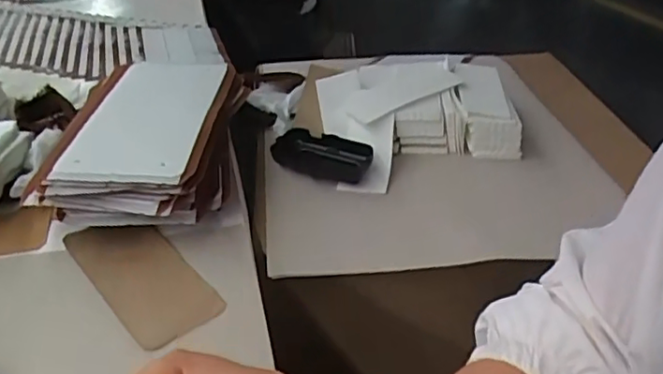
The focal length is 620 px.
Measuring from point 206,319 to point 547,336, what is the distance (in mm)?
242

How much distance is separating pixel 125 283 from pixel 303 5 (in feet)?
4.535

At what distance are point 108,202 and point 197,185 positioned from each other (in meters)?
0.075

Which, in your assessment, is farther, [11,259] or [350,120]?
[350,120]

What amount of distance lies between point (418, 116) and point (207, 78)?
0.246 metres

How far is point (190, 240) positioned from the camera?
1.772 feet

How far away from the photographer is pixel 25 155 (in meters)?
0.610

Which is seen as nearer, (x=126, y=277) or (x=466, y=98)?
(x=126, y=277)

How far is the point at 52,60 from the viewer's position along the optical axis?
2.902ft

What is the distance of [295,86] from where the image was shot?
834mm

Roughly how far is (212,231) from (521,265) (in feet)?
0.917

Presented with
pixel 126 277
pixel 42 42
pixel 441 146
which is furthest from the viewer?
pixel 42 42

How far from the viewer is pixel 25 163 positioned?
61.1 cm

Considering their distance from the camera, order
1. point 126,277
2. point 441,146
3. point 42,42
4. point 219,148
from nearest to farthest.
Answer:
point 126,277 < point 219,148 < point 441,146 < point 42,42

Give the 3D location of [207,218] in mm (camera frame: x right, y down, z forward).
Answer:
(-111, 28, 547)

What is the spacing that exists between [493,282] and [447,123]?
0.677 ft

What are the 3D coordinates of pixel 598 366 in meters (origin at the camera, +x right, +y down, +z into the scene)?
(0.155, 0.104, 0.361)

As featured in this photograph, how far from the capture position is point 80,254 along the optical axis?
51.2 centimetres

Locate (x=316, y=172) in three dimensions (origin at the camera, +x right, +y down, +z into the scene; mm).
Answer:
(-16, -16, 675)

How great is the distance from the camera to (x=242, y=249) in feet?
1.725

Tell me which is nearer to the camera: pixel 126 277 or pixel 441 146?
pixel 126 277

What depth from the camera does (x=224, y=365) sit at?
270 millimetres

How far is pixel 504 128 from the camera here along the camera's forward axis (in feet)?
2.269
